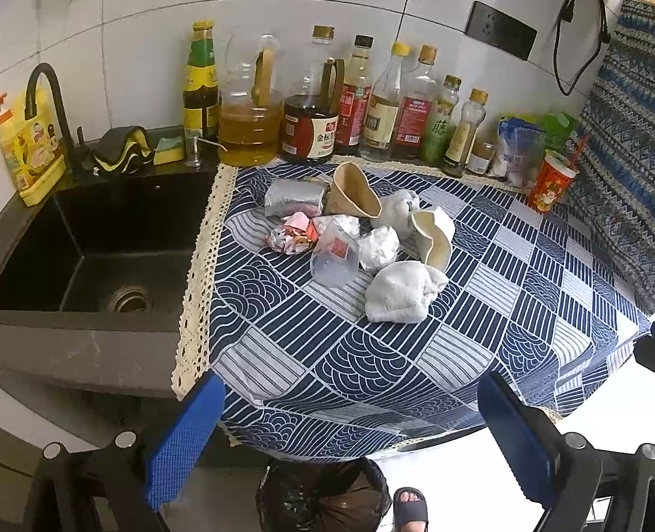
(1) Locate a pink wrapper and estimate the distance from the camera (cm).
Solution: (292, 237), 37 cm
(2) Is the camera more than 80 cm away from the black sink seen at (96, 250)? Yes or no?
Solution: No
